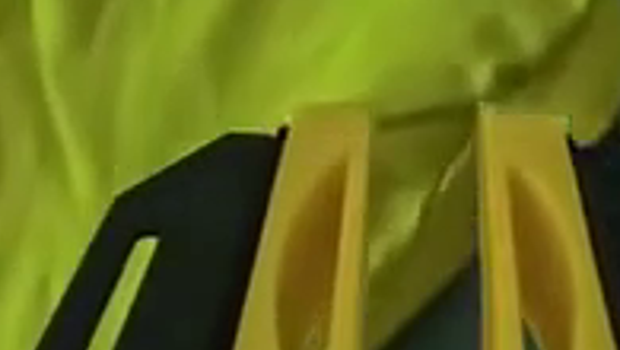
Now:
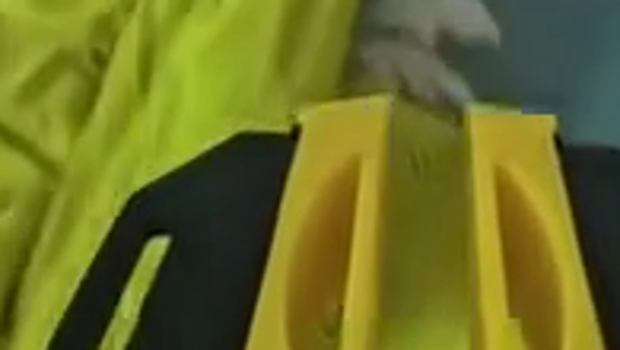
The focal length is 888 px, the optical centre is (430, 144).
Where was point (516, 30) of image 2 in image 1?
out of view
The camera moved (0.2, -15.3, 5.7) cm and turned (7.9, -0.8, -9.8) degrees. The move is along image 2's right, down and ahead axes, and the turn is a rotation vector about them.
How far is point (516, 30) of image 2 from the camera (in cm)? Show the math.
In image 1: out of view, so can't triangulate
Depth ≈ 32.1 cm
